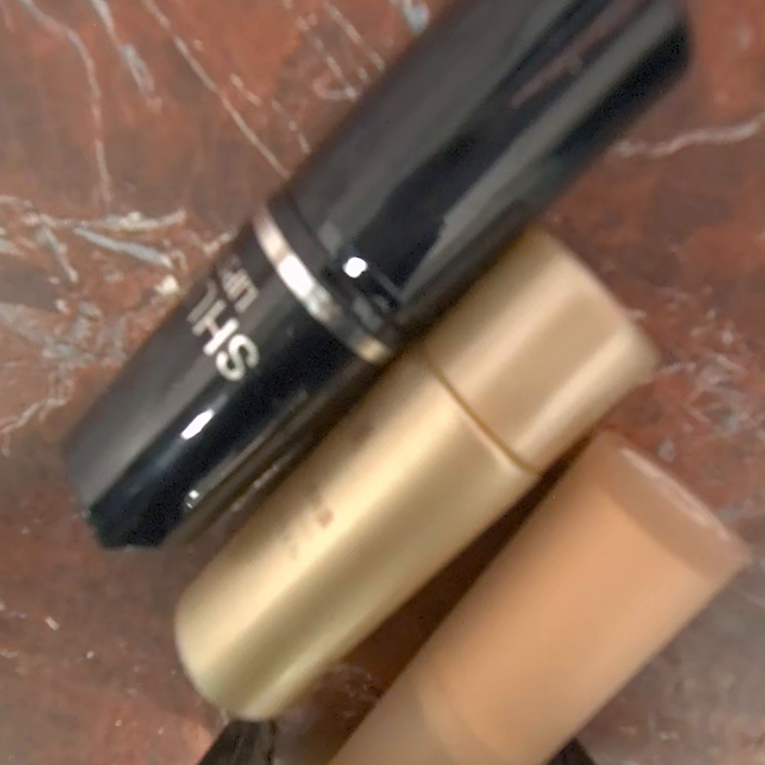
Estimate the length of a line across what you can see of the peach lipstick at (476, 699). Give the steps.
True size ≈ 2.1 cm
Opposite edges: (420, 649), (546, 763)
Apparent size = √((546 − 420)² + (763 − 649)²) = 170 px
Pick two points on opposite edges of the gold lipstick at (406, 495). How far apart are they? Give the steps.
True size ≈ 1.9 cm
Opposite edges: (339, 423), (459, 552)
Apparent size = √((459 − 339)² + (552 − 423)²) = 176 px
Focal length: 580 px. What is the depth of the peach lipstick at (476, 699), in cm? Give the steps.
Depth = focal length × true size ÷ apparent size = 580 × 2.1 ÷ 170 = 7.2 cm
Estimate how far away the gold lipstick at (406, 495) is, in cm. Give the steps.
Depth = focal length × true size ÷ apparent size = 580 × 1.9 ÷ 176 = 6.3 cm
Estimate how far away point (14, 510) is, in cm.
8.9
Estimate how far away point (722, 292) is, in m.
0.072
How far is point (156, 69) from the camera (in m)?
0.068
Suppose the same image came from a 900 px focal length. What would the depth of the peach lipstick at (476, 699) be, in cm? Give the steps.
Depth = focal length × true size ÷ apparent size = 900 × 2.1 ÷ 170 = 11.1 cm
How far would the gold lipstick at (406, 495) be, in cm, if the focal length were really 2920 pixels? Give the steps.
Depth = focal length × true size ÷ apparent size = 2920 × 1.9 ÷ 176 = 31.5 cm
